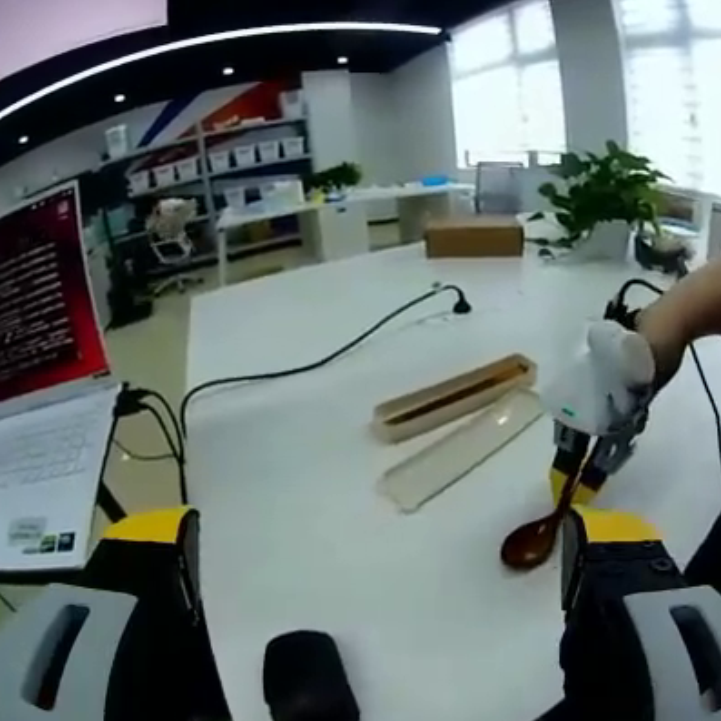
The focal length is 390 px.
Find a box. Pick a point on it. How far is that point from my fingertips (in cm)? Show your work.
Where the fingertips would meet: at (388, 486), depth: about 12.4 cm
Box: at (458, 235), depth: about 111.0 cm
Forward = object depth - fingertip depth = 111.0 - 12.4 = 98.6 cm
Right of the fingertips: about 18.9 cm
Down from the fingertips: about -35.8 cm
Total distance = sqrt(forward^2 + right^2 + down^2) = sqrt(98.6^2 + 18.9^2 + (-35.8)^2) = 106.6 cm
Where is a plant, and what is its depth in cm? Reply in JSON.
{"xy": [609, 187], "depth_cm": 95.7}
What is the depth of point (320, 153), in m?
5.061
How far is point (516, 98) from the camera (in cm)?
308.9
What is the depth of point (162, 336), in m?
2.853
